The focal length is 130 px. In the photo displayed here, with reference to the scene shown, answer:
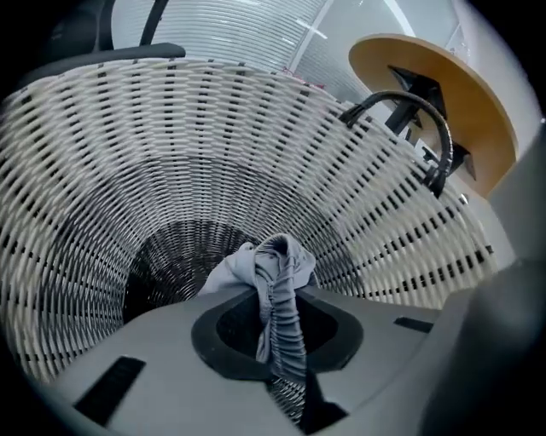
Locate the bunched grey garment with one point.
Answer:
(275, 273)

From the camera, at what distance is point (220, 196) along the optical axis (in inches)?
8.85

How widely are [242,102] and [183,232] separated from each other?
26.0 centimetres

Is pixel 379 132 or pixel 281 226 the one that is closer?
pixel 379 132

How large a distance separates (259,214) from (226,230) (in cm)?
9.0

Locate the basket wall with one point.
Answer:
(128, 170)

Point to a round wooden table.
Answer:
(444, 94)

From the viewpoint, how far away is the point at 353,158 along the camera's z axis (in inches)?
5.14

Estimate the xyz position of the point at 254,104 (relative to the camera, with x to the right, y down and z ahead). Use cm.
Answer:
(-2.2, -13.9, 12.3)

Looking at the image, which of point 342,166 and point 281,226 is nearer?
point 342,166

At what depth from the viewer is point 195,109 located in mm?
115

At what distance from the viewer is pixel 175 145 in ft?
0.458

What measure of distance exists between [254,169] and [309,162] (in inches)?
3.22

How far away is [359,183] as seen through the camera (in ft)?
0.445

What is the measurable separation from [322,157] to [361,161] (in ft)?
0.156

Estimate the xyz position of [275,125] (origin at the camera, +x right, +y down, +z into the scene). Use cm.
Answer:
(0.4, -11.8, 14.0)

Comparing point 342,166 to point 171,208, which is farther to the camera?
point 171,208

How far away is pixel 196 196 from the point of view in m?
0.216

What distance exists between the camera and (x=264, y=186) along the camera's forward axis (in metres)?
0.206

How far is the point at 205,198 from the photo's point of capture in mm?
226
